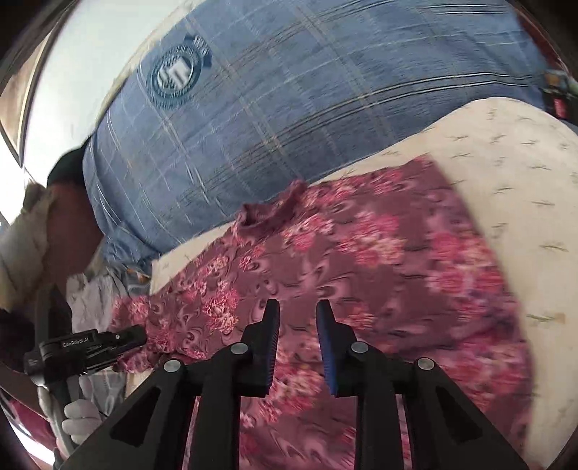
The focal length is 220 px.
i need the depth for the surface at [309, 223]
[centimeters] 23.6 centimeters
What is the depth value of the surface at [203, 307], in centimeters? 25.3 centimeters
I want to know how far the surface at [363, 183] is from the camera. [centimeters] 24.1 centimeters
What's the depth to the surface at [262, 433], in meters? 0.133 meters
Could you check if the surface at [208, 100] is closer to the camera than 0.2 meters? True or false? false
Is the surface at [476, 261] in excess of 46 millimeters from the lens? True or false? true
